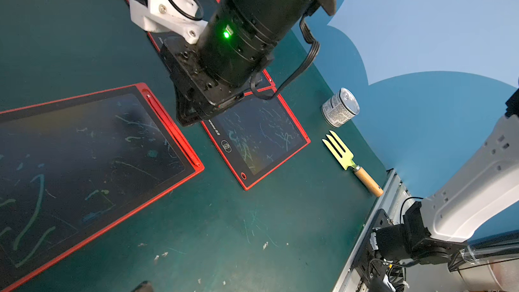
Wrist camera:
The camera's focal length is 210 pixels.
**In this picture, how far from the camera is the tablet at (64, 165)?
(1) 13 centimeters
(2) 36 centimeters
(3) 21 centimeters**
3

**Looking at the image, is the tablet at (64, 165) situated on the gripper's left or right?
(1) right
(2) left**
2

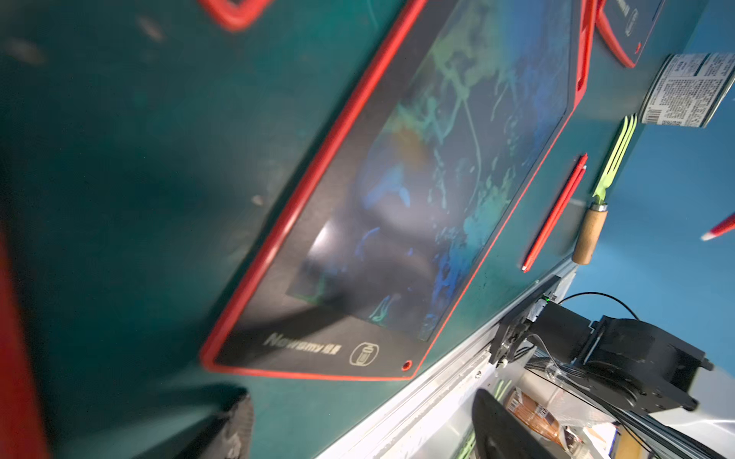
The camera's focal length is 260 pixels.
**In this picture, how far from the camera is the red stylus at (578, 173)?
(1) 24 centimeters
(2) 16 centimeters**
1

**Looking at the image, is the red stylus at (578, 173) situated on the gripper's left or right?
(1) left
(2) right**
2

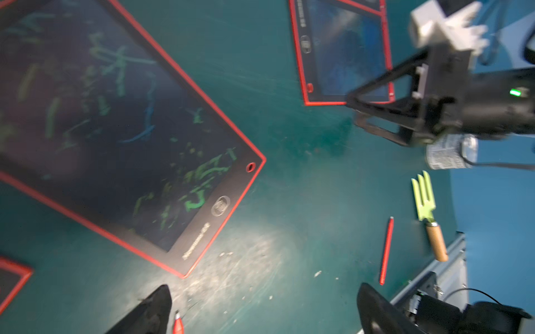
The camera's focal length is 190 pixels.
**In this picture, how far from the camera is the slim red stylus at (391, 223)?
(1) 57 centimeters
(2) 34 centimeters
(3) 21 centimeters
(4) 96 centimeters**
2

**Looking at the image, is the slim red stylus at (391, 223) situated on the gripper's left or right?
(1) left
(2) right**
2

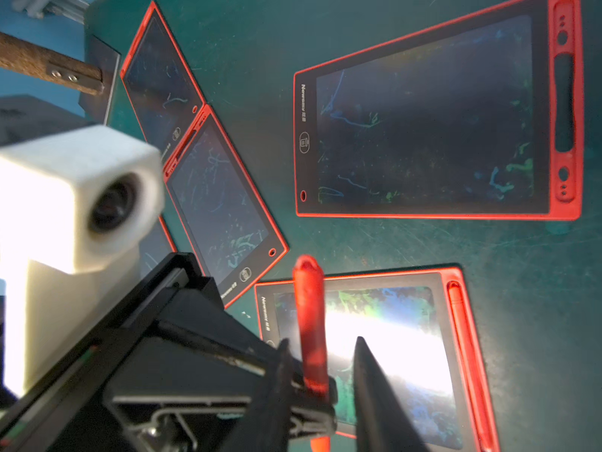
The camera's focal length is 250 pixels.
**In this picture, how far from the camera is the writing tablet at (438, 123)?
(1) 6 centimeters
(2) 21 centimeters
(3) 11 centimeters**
2

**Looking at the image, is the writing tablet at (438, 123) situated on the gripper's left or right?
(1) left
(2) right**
2

